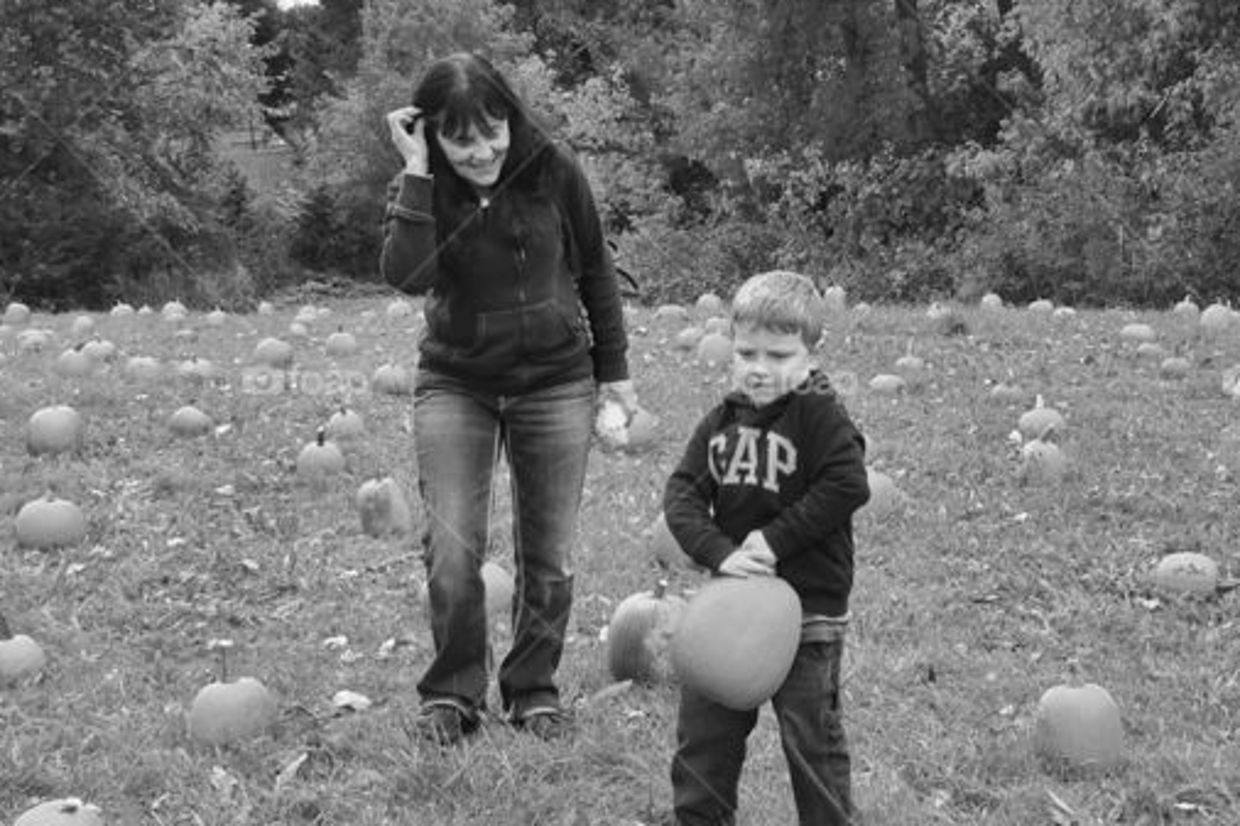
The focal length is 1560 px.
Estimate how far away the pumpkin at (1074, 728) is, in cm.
526.2
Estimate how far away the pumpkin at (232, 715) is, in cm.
535.9
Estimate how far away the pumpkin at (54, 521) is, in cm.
735.5
